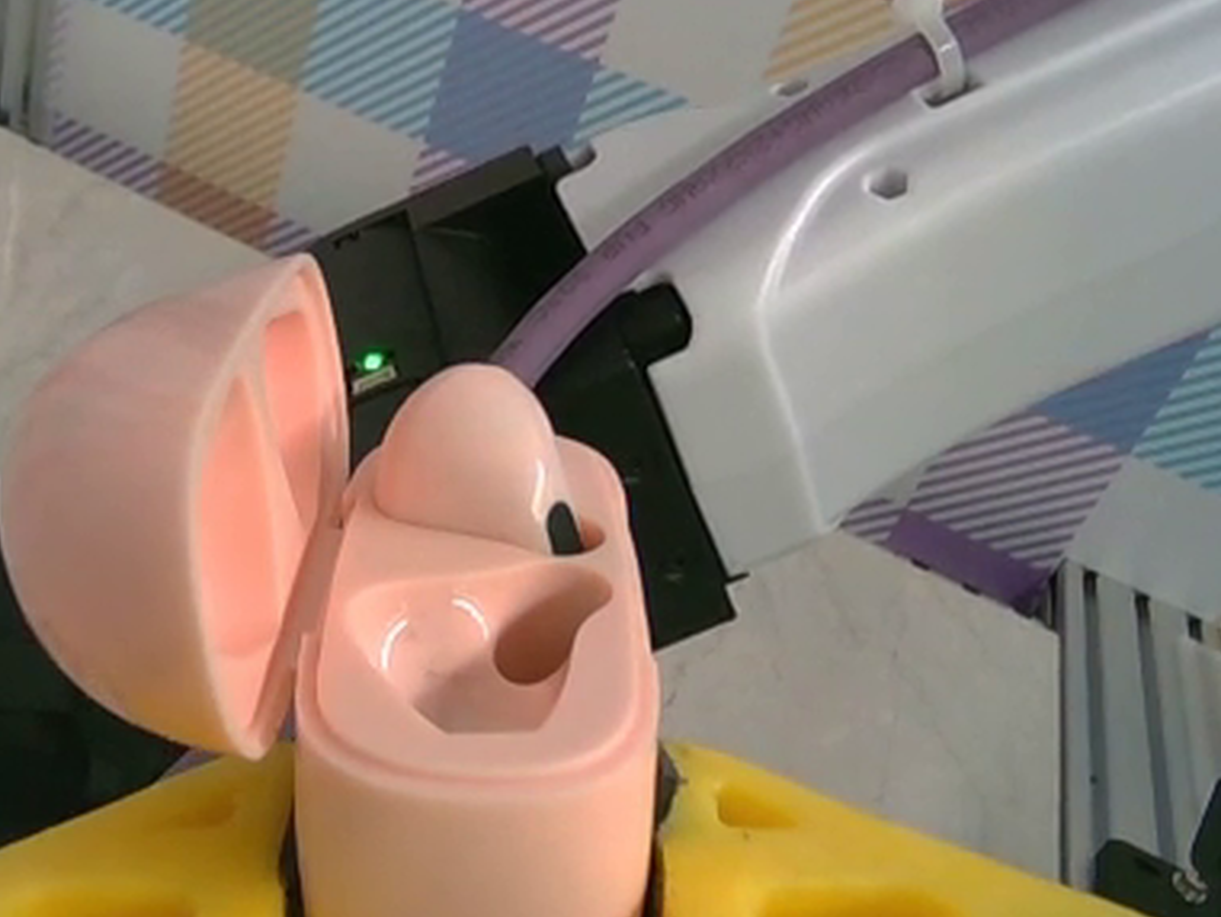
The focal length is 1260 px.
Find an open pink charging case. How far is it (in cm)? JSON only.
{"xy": [466, 694], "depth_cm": 7.7}
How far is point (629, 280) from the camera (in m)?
0.180
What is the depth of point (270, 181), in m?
0.831
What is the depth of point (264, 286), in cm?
8.6
